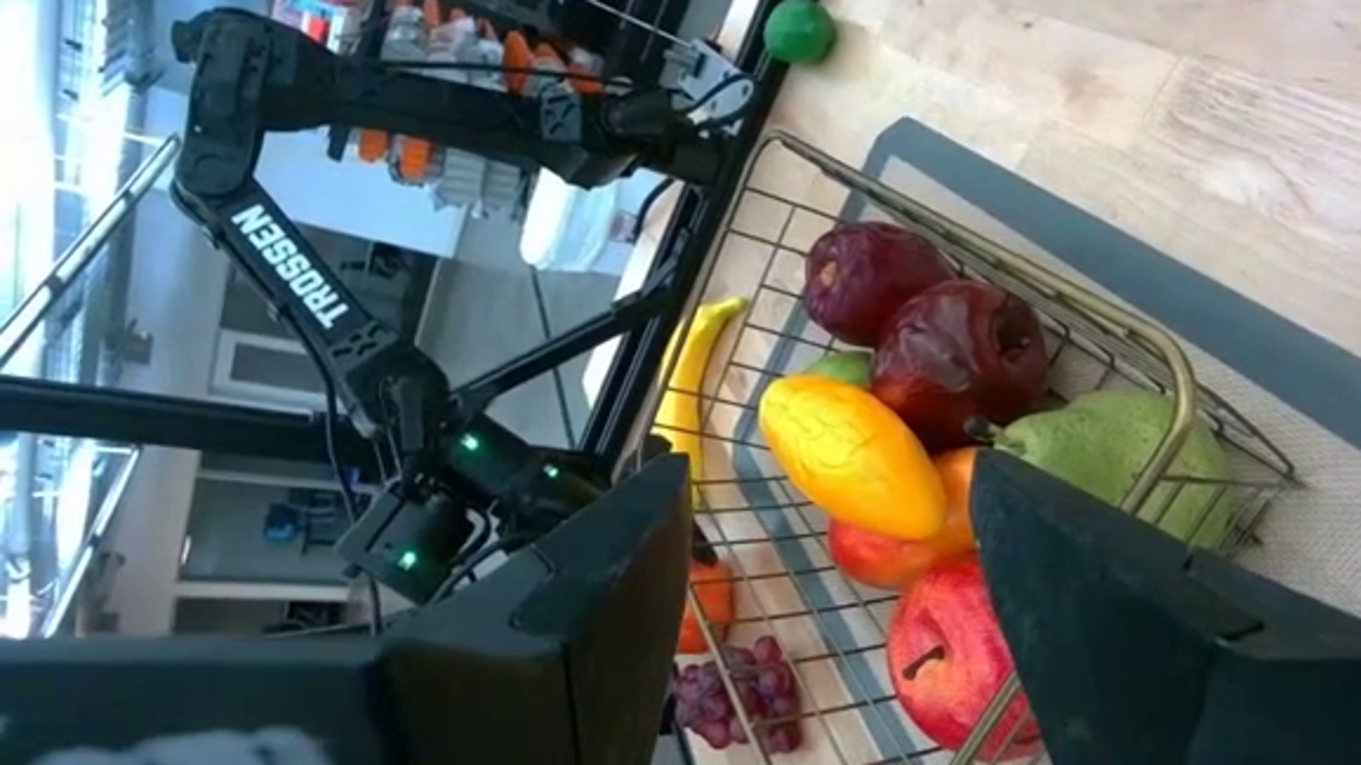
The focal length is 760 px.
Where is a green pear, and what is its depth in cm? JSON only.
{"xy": [1091, 441], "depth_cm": 25.8}
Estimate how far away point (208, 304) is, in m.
4.819
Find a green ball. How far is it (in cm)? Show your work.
Pixel: (804, 27)
Edges: (764, 30), (834, 30)
Apparent size = 834 − 764 = 70 px
Actual size ≈ 5.6 cm
Depth = focal length × actual size ÷ apparent size = 760 × 5.6 ÷ 70 = 60.8 cm
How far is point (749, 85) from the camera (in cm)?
66.7
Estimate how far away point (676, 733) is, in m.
0.611
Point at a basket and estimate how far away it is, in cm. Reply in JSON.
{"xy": [825, 615], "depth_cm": 48.1}
